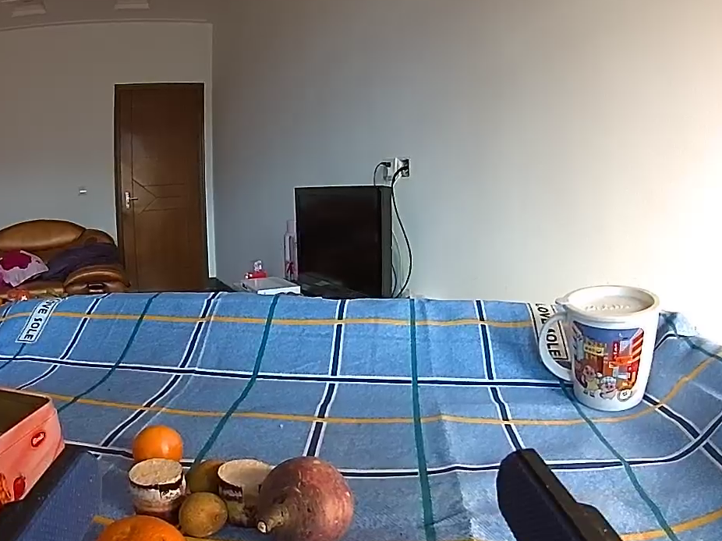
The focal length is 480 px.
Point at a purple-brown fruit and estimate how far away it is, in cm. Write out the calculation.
Location: (302, 499)
Opposite edges: (258, 494), (353, 513)
Size in the image = sqrt((353 - 258)^2 + (513 - 494)^2) = 97 px
Real size: about 4.9 cm
Depth = focal length * real size / size in the image = 480 * 4.9 / 97 = 24.2 cm
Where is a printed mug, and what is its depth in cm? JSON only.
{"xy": [610, 323], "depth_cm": 33.9}
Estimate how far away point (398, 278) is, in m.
1.859
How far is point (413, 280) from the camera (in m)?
1.847
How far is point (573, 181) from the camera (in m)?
1.115
